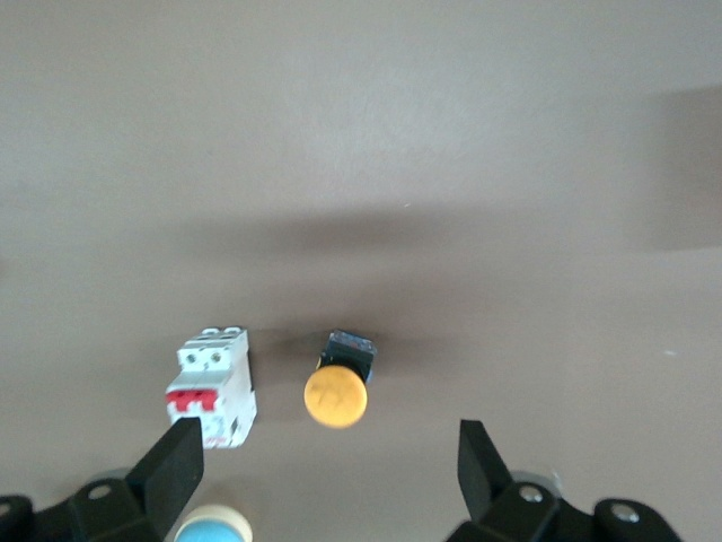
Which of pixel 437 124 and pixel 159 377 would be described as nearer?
pixel 437 124

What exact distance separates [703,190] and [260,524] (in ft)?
1.453

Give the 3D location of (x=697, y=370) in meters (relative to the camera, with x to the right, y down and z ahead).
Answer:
(0.264, 0.078, 0.342)

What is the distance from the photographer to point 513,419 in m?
0.353

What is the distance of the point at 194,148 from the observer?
1.021 feet

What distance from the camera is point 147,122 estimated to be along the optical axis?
1.010 feet

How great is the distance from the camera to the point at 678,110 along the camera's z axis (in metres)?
0.302

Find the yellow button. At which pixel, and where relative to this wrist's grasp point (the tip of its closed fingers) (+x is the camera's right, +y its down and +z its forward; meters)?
(337,395), offset (-0.005, 0.015, 0.103)

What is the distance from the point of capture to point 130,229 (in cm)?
32.4

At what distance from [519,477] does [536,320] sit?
138 mm

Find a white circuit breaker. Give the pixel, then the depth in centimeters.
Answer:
(212, 385), 28.1 centimeters

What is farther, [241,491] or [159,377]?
[241,491]

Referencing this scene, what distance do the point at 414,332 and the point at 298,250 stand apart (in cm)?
10.9

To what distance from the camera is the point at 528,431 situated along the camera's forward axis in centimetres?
35.5

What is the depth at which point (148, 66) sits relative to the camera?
300mm

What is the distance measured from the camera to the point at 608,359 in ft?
1.118

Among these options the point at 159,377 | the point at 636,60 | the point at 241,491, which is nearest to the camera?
the point at 636,60

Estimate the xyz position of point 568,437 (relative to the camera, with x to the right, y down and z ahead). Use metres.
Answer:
(0.168, 0.135, 0.356)

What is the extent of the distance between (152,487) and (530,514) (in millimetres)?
95
